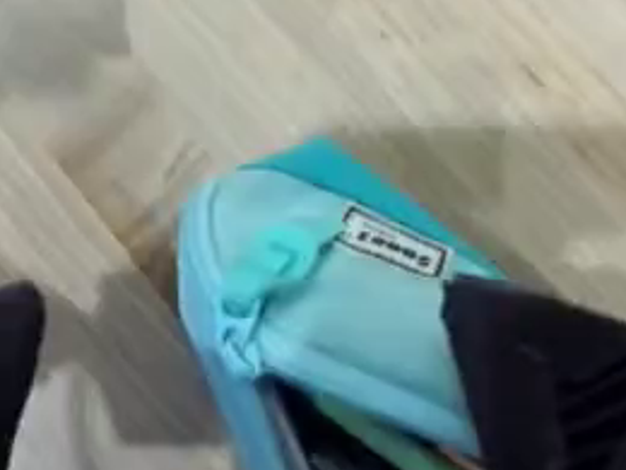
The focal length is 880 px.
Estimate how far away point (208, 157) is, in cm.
30.8
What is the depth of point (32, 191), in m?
0.319
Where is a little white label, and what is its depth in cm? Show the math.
Location: (374, 237)
Edges: (345, 224), (442, 267)
Apparent span = √((442 − 345)² + (267 − 224)²) = 106 px
Physical span ≈ 3.0 cm
Depth = focal length × physical span / apparent span = 880 × 3.0 / 106 = 24.9 cm
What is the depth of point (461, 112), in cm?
29.5
